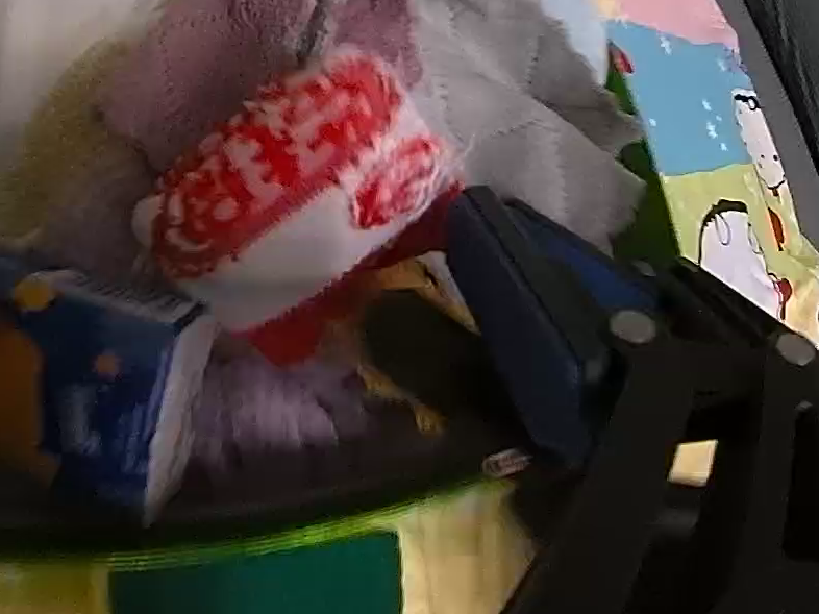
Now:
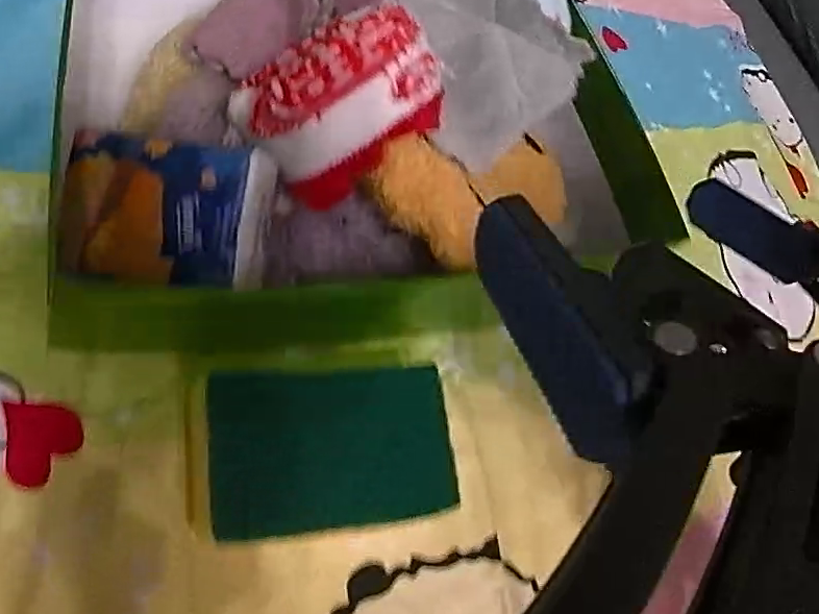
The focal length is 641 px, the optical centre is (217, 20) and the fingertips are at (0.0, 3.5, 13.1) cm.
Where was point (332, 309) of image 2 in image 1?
[276, 527]
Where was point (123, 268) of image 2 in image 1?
out of view
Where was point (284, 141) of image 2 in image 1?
[200, 287]
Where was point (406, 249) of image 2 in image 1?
[378, 413]
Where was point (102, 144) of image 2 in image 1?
out of view
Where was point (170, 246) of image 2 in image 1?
[54, 441]
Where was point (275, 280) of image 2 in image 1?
[203, 465]
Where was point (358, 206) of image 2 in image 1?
[315, 359]
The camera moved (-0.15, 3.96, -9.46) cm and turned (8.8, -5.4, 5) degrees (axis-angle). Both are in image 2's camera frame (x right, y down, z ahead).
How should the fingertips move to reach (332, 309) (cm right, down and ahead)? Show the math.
In image 1: (276, 527)
Lens distortion: too large to triangulate
Depth by eye ~ 18.6 cm
Right of the camera ~ 3.7 cm
Down from the camera ~ 9.1 cm
From the fingertips = (right, down, depth) - fingertips = (3.7, 9.1, 18.6) - (0.0, 3.5, 13.1) = (3.7, 5.6, 5.5) cm
Would the fingertips close on that exact spot? no
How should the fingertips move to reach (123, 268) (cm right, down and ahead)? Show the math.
In image 1: out of view, so can't triangulate
Depth by eye ~ 19.9 cm
Right of the camera ~ -3.1 cm
Down from the camera ~ 8.2 cm
From the fingertips = (right, down, depth) - fingertips = (-3.1, 8.2, 19.9) - (0.0, 3.5, 13.1) = (-3.1, 4.7, 6.8) cm
Would the fingertips close on that exact spot? no
